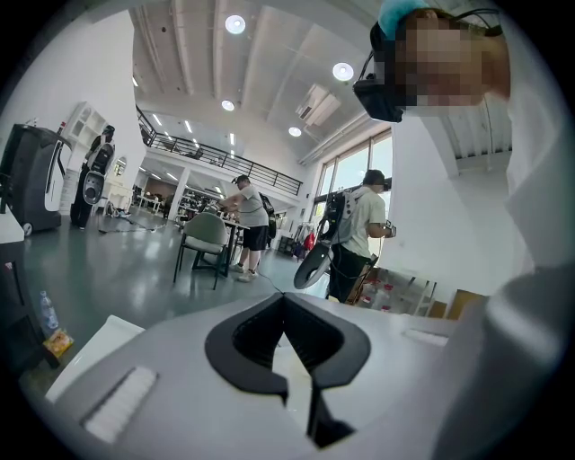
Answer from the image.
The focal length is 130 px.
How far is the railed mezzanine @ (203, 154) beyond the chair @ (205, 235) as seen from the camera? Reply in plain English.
The railed mezzanine @ (203, 154) is farther by 463 centimetres.
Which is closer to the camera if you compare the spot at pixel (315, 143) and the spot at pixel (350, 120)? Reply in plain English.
That would be the spot at pixel (350, 120).
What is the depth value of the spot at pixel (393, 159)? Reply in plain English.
Around 249 centimetres.
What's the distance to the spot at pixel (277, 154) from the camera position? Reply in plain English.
I'd estimate 671 centimetres.
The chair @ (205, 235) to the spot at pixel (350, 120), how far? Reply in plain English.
Around 533 centimetres, point to point.
